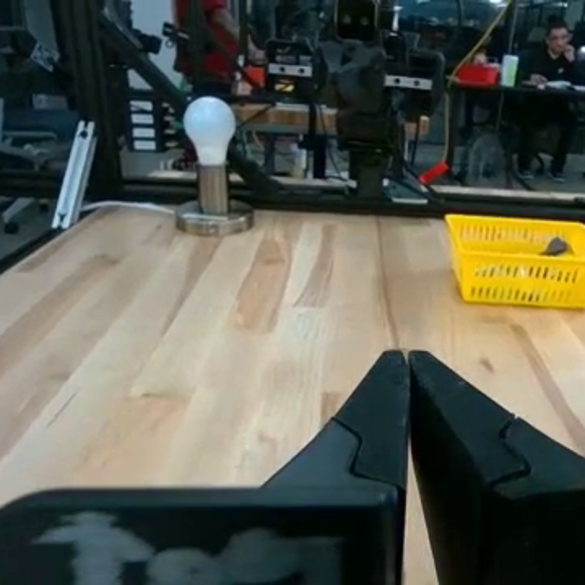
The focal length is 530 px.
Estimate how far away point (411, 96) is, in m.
0.553
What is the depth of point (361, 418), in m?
0.075
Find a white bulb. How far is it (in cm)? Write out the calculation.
Pixel: (208, 114)
Edges: (209, 98), (209, 164)
Size in pixels = 164 − 98 = 66 px
Physical size ≈ 7.5 cm
Depth = focal length × physical size ÷ size in pixels = 530 × 7.5 ÷ 66 = 60.2 cm
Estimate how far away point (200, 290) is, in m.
0.504
